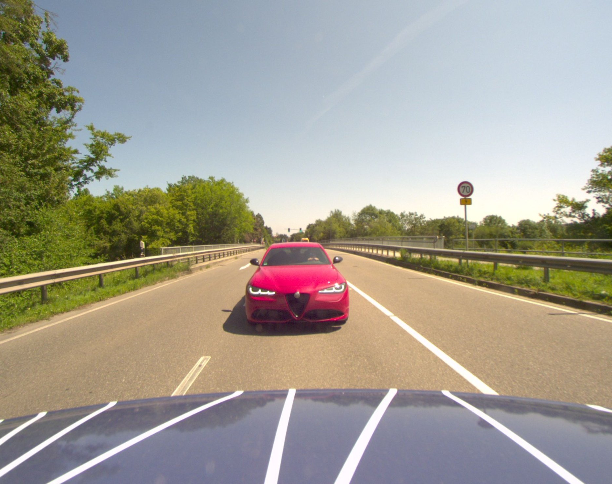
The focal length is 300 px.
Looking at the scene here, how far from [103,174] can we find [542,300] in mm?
22210

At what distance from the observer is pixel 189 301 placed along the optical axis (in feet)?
27.0

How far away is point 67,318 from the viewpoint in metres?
6.50

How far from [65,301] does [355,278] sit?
950 centimetres

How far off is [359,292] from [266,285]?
450cm

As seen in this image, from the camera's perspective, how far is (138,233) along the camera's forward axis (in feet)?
156

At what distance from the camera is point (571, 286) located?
7530 millimetres

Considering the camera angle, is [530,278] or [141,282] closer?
[530,278]

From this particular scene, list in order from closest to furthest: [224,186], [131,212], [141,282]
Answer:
[141,282] → [131,212] → [224,186]

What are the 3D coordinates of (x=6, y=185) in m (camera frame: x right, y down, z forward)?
(-8.31, -1.56, 7.88)

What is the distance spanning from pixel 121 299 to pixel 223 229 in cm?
5424

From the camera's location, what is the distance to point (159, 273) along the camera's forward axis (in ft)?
39.7

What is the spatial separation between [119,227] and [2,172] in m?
43.7

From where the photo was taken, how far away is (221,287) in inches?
415

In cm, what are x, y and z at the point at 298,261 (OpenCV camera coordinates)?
(-22, 55, 839)

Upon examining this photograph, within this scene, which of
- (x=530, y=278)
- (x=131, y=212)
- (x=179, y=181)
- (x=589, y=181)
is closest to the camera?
(x=530, y=278)

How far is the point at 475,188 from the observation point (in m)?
10.9

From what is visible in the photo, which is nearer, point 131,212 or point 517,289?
point 517,289

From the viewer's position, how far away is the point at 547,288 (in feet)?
25.7

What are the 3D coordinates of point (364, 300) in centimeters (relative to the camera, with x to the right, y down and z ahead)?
(151, 152, 792)

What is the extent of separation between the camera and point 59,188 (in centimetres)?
1036

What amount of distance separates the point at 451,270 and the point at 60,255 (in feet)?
46.4

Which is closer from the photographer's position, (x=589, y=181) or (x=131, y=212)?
(x=589, y=181)
